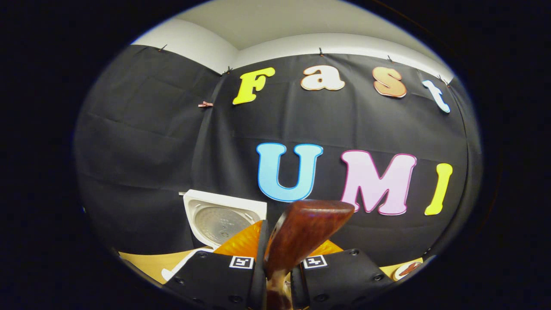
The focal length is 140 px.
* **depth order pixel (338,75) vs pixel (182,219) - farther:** Pixel (182,219)
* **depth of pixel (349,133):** 0.540 meters
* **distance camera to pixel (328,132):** 0.586 meters
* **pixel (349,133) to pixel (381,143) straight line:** 0.155 meters
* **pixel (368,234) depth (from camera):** 0.416 meters
